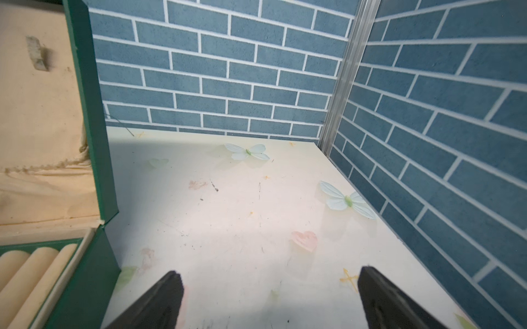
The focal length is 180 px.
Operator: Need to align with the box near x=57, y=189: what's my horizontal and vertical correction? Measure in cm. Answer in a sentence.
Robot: The gripper is lined up with the box once it moves 17.2 cm to the left and 0.8 cm up.
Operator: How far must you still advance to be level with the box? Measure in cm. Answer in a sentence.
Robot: Projected onto the approach axis, the distance from the fingertips to the box comes to 6.5 cm.
